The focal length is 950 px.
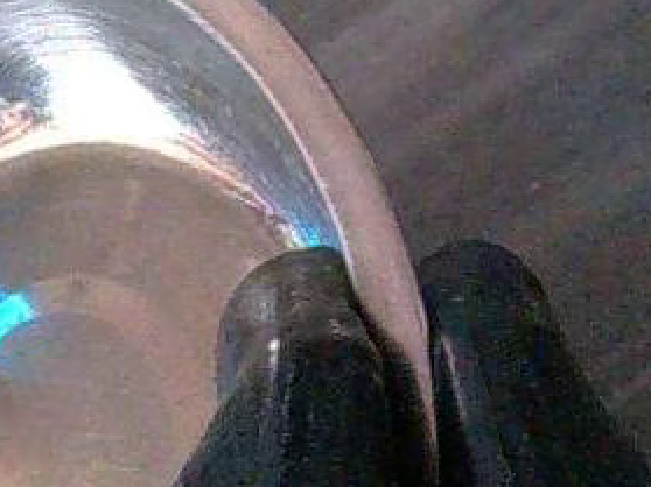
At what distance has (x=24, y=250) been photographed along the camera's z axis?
155mm

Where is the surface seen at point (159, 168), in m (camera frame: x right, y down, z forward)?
(-0.025, -0.011, 0.139)

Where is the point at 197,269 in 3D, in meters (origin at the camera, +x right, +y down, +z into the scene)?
(-0.019, 0.004, 0.137)

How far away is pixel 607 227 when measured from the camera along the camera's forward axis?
0.123 meters

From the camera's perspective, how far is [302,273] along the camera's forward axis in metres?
0.086

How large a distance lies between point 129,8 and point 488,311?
0.065m

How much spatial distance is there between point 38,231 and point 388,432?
0.097 metres

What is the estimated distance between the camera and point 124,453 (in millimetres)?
137

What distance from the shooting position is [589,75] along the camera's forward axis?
13.6 cm

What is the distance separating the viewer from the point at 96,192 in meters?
0.146

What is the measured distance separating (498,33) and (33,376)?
92 mm

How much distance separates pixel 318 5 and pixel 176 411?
0.081 meters

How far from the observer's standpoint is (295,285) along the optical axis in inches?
3.30

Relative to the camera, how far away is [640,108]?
0.423ft

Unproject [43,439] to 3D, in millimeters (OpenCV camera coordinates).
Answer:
(-44, 31, 148)

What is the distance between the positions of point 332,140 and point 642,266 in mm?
51

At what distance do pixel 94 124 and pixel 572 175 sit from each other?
71mm

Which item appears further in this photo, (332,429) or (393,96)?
(393,96)

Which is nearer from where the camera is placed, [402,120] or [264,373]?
[264,373]

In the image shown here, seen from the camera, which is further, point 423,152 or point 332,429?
point 423,152

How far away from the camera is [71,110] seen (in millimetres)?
143
